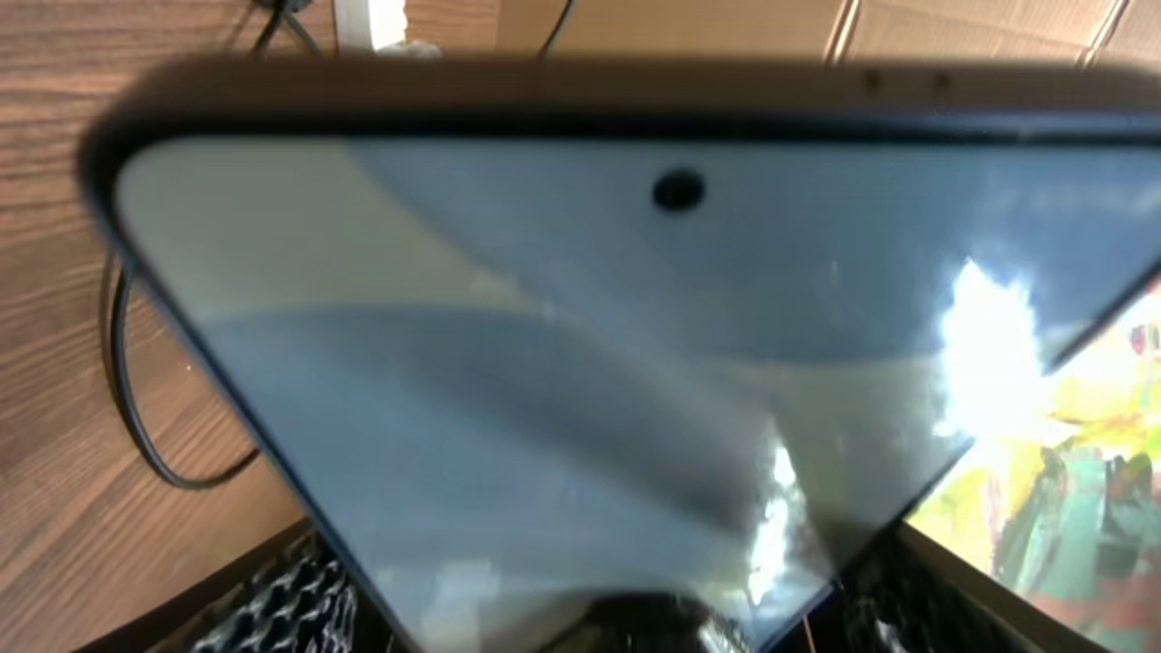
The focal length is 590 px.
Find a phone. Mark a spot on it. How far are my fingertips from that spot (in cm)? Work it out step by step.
Where the fingertips would meet: pixel (576, 536), depth: about 9.5 cm
Phone: pixel (614, 311), depth: about 5.3 cm
Ahead = object depth - fingertip depth = 5.3 - 9.5 = -4.2 cm
Right of the fingertips: about 0.4 cm
Down from the fingertips: about -3.5 cm
Total distance = sqrt(ahead^2 + right^2 + down^2) = sqrt((-4.2)^2 + 0.4^2 + (-3.5)^2) = 5.5 cm
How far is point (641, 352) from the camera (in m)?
0.056
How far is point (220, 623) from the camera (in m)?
0.066
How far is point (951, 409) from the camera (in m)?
0.062
